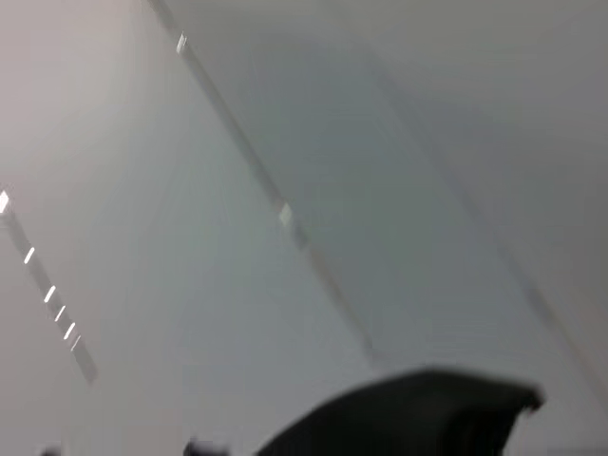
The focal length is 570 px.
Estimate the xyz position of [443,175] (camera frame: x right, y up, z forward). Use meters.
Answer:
(0.127, 0.052, 0.550)

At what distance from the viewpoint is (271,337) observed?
0.63 m

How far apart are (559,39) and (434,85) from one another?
4.38 inches

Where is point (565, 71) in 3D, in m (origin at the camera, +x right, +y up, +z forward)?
(0.219, 0.136, 0.500)

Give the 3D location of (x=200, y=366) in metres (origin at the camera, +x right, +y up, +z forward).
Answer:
(-0.126, -0.157, 0.662)

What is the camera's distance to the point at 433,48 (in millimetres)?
558

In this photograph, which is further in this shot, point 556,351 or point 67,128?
point 67,128

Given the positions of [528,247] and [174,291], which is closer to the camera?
[528,247]

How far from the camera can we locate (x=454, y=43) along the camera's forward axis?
0.55 m

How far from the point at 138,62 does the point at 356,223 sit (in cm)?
33.6

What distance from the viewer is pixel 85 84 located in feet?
2.36

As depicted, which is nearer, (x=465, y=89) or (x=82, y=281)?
(x=465, y=89)

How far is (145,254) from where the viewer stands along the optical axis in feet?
2.26

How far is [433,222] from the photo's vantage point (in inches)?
21.80

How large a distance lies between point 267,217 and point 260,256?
0.04 m

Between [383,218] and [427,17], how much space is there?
0.20m

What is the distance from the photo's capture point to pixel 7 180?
2.468 feet

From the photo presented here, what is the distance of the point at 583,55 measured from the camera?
49.2 centimetres

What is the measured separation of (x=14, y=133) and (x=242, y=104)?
1.083 ft

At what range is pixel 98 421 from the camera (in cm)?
70.6

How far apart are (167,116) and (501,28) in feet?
1.23
